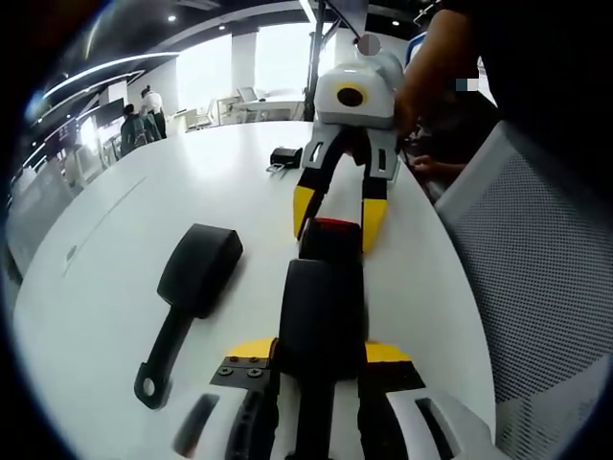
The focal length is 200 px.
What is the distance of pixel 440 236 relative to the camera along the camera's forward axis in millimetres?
212

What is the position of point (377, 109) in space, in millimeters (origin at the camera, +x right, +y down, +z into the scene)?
(54, -124, 147)

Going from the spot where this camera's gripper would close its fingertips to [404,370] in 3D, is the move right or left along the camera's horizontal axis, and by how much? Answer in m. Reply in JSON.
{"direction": "right", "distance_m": 0.035}

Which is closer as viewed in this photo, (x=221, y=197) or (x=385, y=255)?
(x=385, y=255)

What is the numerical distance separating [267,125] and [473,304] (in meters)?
0.726

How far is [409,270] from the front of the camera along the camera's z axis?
0.570 ft

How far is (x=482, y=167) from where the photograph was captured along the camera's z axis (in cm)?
18.6

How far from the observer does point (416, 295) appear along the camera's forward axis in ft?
0.508

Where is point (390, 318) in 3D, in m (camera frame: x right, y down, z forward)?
(0.055, 0.054, 0.140)

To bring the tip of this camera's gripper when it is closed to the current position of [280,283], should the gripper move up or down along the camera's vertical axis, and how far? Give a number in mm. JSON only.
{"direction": "up", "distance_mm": 30}

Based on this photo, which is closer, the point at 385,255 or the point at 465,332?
the point at 465,332

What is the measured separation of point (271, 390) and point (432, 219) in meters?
0.256

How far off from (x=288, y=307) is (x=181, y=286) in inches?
3.27

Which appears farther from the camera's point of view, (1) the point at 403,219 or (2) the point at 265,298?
(1) the point at 403,219

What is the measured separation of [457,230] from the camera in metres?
0.227

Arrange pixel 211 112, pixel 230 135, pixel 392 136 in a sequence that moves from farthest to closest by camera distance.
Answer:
pixel 211 112, pixel 230 135, pixel 392 136

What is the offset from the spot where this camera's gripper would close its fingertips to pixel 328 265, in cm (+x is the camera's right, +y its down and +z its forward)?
(0.3, -4.7, 1.0)

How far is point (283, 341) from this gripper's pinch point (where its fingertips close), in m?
0.029

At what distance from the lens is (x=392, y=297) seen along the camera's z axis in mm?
154

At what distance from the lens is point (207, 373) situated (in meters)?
0.102

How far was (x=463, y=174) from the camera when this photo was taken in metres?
0.220

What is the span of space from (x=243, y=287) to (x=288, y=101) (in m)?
1.832

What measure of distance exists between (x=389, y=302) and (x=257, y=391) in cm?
12.1

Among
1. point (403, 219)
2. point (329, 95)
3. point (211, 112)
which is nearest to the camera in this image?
point (329, 95)

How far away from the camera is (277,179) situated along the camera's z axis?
28.3 centimetres

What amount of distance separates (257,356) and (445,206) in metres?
0.293

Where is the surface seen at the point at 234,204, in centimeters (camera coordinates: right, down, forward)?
(-10.5, -5.3, 23.5)
